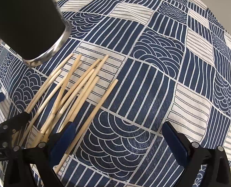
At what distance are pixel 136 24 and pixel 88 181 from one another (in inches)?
9.60

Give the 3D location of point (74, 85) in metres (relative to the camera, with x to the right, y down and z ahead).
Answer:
(-0.051, -0.010, 0.125)

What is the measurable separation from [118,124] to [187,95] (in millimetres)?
99

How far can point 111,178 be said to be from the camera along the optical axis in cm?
9.7

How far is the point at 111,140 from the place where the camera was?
0.110 m

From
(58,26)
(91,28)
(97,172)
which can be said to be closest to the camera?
(97,172)

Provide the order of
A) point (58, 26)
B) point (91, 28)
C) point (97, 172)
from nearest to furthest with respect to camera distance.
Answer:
point (97, 172) → point (58, 26) → point (91, 28)

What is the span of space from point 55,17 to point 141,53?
0.450ft

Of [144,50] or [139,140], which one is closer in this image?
[139,140]

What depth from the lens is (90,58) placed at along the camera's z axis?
135 mm

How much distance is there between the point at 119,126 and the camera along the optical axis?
0.372 feet

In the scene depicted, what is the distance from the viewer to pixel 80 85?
12.4cm

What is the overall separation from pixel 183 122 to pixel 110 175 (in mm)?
111

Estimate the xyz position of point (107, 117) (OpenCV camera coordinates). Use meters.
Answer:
(-0.008, 0.026, 0.116)

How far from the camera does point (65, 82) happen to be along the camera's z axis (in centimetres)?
12.4

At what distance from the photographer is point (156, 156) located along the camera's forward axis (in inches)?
4.05

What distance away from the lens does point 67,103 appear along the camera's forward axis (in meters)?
0.119

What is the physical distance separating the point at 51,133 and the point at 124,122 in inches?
3.68

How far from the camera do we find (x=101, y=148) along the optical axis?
10.8 cm

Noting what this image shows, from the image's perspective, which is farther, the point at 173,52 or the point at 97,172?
the point at 173,52

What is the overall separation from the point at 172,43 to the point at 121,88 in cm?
11.3

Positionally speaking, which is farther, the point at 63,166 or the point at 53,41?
the point at 53,41

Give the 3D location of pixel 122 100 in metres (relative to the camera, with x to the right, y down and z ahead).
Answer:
(0.008, 0.008, 0.120)
